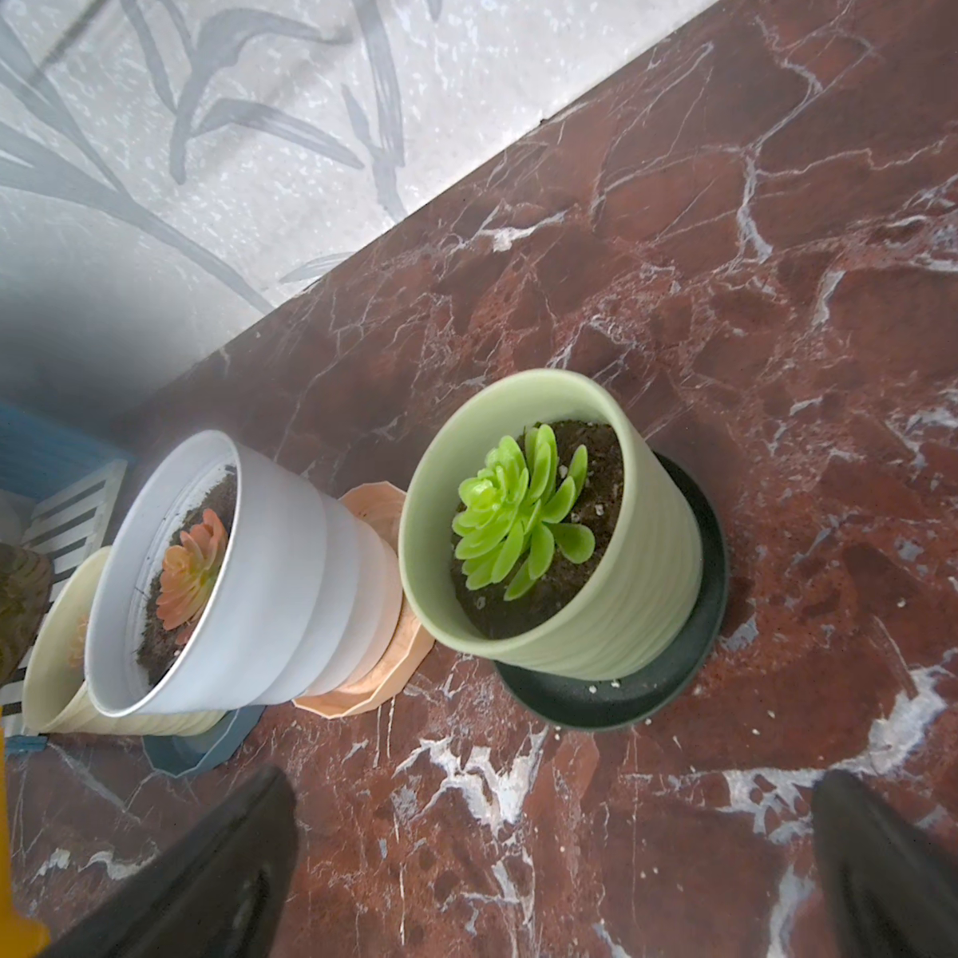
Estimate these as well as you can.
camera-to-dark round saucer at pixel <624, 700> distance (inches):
10
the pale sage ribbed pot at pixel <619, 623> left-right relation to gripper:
right
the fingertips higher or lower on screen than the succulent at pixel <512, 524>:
lower
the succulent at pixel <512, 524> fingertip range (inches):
5
